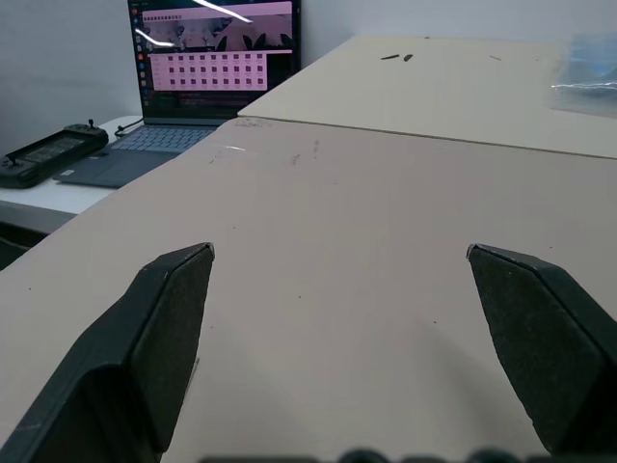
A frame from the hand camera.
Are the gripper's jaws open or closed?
The gripper is open, with a wide gap between its jaws.

what is distance between point (149, 448) and point (442, 403)
Use centimeters. Roughly is fine.
8 centimeters

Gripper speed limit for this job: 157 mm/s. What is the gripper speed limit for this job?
The gripper speed limit is 157 mm/s.

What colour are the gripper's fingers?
Black or very dark grey

For my depth test, please say which of the black handheld controller at (48, 155) and point (296, 132) is the farther object.
the black handheld controller at (48, 155)

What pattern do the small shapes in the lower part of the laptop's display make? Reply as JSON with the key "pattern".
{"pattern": "rows of small squares in a grid"}

